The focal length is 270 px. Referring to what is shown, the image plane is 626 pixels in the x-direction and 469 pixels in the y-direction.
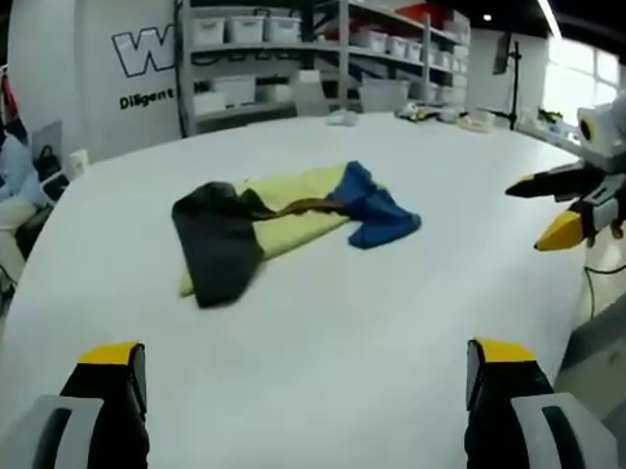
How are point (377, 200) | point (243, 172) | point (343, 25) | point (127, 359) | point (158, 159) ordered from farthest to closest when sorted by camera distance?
point (343, 25) > point (158, 159) > point (243, 172) > point (377, 200) > point (127, 359)

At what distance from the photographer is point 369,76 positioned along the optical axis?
3.29m

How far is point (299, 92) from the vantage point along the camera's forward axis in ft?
7.13

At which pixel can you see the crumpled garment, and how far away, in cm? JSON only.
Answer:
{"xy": [280, 218], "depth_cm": 40.5}

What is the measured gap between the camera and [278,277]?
30.5 centimetres

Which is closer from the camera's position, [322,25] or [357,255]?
[357,255]

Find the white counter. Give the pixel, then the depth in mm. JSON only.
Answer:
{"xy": [318, 312], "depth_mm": 262}

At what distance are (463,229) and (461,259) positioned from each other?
85 mm

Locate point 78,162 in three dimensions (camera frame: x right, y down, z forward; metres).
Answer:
(-0.749, -0.218, 0.612)

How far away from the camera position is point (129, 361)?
75 mm

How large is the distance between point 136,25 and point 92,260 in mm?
2592

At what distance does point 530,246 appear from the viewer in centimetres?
34.3

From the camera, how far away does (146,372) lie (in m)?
0.19

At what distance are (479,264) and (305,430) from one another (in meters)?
0.29

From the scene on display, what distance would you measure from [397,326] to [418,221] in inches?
7.81

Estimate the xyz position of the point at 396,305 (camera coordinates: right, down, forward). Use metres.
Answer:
(0.085, 0.074, 0.267)

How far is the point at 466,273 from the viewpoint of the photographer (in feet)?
0.99

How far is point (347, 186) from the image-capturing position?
461 millimetres

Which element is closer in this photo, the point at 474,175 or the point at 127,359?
the point at 127,359
